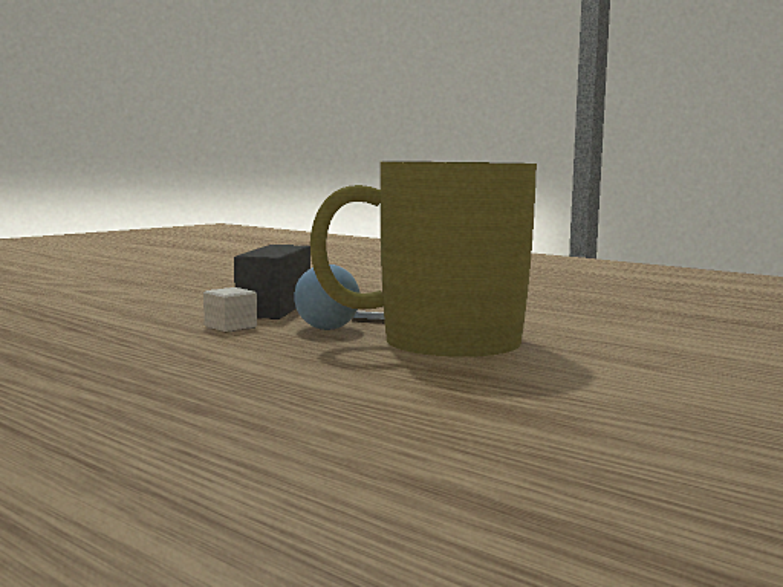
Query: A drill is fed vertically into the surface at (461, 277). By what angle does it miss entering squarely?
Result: around 87°
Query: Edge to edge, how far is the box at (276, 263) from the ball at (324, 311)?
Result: around 24 millimetres
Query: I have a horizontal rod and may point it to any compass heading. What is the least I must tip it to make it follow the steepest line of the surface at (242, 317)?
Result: around 90°
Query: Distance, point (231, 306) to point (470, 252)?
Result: around 163 millimetres
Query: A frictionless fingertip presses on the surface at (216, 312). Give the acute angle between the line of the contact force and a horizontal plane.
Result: around 0°
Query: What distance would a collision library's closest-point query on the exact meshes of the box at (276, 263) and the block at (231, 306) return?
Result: around 16 millimetres
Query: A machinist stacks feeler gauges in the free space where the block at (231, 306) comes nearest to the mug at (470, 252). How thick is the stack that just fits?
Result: around 60 millimetres
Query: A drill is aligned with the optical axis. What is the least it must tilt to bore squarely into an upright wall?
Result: around 10°
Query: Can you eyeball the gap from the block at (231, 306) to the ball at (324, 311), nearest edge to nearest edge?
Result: around 25 millimetres
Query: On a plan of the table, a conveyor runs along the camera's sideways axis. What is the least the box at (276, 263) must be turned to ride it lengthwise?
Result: around 80°
